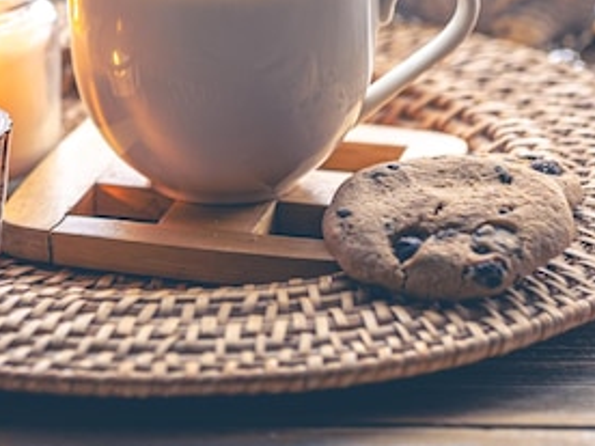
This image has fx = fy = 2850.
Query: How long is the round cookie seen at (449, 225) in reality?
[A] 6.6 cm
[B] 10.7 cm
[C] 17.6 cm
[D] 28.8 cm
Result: [A]
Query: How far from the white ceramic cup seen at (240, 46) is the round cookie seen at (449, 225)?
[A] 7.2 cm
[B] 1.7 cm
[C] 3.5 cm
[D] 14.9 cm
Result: [A]
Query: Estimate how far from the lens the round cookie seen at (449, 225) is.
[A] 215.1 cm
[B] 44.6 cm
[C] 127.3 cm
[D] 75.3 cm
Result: [D]
